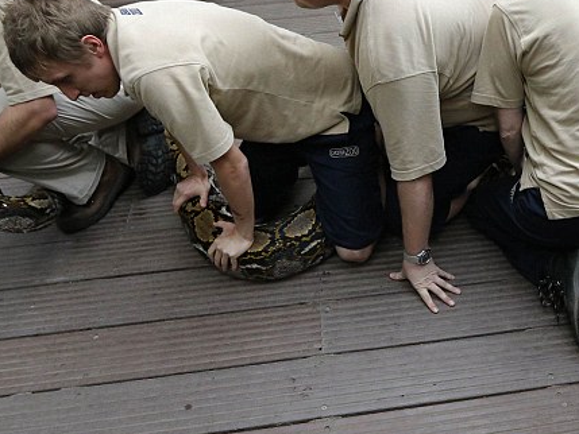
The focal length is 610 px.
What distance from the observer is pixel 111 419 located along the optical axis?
2124 mm

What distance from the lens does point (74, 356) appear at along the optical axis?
7.68 ft

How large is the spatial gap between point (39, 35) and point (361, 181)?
1148 millimetres

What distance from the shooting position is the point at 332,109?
2.33 meters

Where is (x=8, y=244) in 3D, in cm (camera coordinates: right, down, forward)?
(-111, 11, 285)

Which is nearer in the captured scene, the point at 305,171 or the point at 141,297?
the point at 141,297

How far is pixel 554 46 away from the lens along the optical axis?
1.73m

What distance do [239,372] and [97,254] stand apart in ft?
2.95

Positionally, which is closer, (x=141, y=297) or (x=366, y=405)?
(x=366, y=405)

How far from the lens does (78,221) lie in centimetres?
283

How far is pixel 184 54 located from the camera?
2.03 m

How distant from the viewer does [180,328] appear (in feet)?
7.75

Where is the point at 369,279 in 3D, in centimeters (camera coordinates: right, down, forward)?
(32, 24, 239)

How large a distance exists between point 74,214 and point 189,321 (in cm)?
79

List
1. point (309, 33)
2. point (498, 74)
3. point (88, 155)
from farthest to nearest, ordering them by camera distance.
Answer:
point (309, 33)
point (88, 155)
point (498, 74)

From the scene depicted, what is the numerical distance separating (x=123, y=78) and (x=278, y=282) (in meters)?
0.93

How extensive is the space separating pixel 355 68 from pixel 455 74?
39 centimetres

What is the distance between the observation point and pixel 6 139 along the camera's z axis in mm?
2453

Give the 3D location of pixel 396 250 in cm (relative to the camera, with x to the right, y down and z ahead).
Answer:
(44, 14, 248)

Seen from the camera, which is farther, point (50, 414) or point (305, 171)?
point (305, 171)

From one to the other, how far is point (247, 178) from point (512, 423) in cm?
119

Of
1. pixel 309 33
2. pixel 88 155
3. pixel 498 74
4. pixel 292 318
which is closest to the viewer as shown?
pixel 498 74

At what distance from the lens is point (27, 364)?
235 cm
